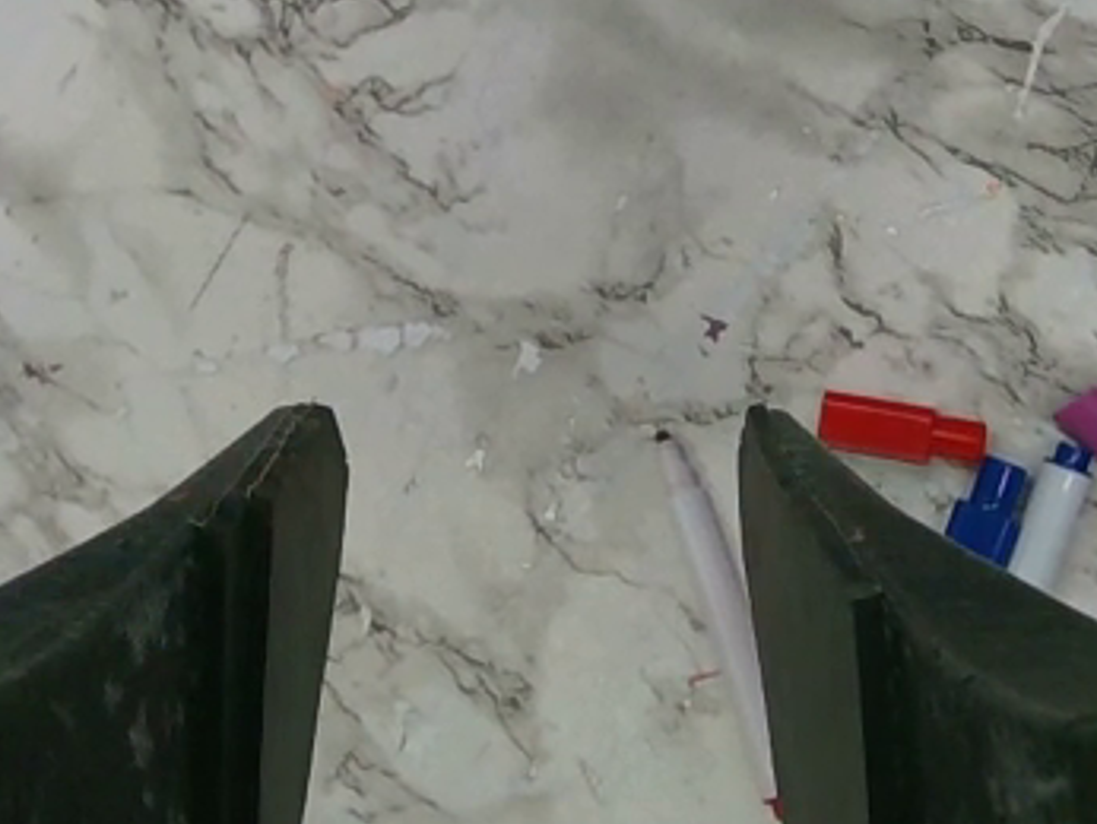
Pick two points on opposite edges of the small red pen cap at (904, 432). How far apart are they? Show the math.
True span ≈ 3.4 cm
Edge pixels: (818, 417), (984, 446)
Apparent span = √((984 − 818)² + (446 − 417)²) = 169 px
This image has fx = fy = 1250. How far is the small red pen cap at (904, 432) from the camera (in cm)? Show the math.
Depth = focal length × true span / apparent span = 1250 × 3.4 / 169 = 25.1 cm
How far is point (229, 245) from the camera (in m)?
0.34
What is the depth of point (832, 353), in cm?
27.7
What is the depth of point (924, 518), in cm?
26.4
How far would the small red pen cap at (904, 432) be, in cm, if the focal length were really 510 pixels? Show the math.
Depth = focal length × true span / apparent span = 510 × 3.4 / 169 = 10.3 cm
